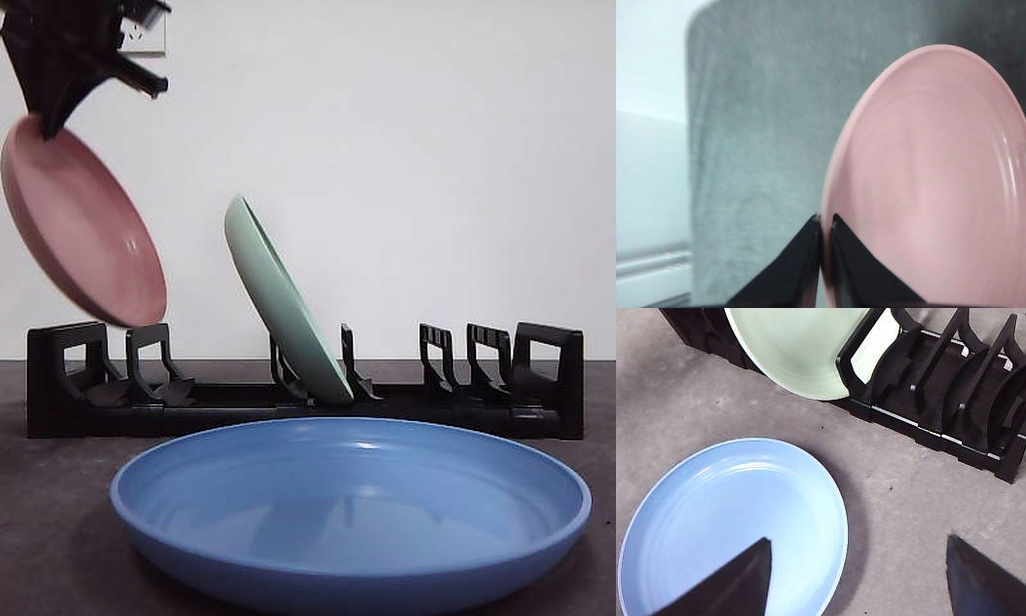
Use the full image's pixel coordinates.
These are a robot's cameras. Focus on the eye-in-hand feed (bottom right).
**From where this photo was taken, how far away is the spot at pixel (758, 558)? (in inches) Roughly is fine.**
That's 4 in.

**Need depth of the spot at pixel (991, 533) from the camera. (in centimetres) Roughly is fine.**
I'd estimate 36 cm.

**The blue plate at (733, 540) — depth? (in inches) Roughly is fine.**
Looks like 16 in.

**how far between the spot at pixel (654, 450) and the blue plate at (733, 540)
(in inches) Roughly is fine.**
Around 6 in, point to point.

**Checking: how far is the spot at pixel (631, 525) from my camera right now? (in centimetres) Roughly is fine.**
The camera is 40 cm from the spot at pixel (631, 525).

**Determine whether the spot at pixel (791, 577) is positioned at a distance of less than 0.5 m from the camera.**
yes

